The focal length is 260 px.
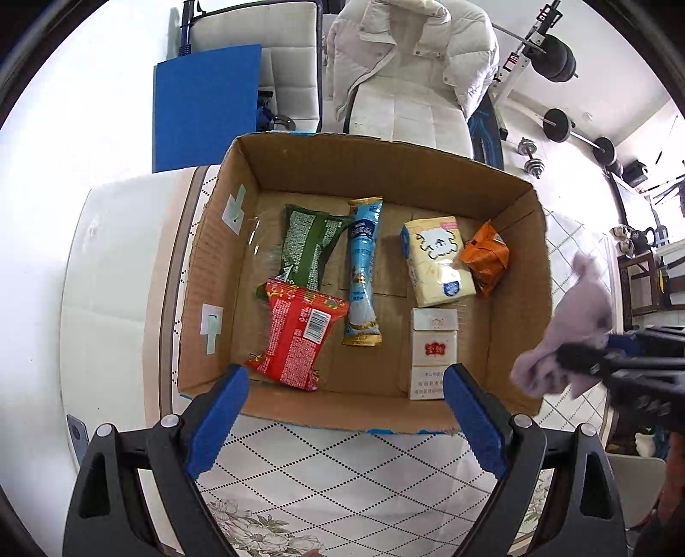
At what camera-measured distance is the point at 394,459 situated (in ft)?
0.93

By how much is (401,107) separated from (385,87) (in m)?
0.13

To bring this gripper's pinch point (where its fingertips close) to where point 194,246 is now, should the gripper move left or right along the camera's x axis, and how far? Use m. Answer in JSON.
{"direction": "left", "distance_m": 0.134}

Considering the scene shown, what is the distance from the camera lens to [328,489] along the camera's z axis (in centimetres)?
27.0

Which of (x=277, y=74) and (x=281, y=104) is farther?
(x=281, y=104)

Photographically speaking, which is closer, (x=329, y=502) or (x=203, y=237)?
(x=203, y=237)

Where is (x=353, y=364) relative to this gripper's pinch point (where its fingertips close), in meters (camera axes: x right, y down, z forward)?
(0.009, 0.051, 0.164)

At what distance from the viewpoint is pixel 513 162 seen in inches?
49.15

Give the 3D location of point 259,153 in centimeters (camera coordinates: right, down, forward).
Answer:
(-9.4, -15.1, 24.6)

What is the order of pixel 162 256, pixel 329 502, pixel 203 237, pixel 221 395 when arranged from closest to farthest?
pixel 221 395, pixel 203 237, pixel 329 502, pixel 162 256

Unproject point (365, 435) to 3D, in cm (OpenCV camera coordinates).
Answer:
(2.5, 17.8, 28.7)

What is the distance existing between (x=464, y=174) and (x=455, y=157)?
0.03 m

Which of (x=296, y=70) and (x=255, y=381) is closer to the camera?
(x=255, y=381)

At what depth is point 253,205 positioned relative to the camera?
308 mm

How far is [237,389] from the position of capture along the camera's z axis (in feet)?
0.33

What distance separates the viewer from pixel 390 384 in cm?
29.2

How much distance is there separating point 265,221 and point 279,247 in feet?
0.14

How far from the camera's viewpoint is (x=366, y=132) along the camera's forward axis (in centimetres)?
71.1

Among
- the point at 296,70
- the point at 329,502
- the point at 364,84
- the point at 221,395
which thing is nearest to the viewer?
the point at 221,395

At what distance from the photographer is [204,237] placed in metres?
0.21

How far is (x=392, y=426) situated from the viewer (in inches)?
7.27

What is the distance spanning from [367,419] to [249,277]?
211 mm

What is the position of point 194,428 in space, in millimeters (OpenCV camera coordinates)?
(-50, 46, 67)

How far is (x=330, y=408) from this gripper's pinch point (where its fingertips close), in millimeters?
119

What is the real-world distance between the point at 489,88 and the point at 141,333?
225.8cm

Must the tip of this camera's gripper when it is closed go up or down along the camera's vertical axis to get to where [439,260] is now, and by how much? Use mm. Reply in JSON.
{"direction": "up", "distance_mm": 68}

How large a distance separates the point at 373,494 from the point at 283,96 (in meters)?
0.97
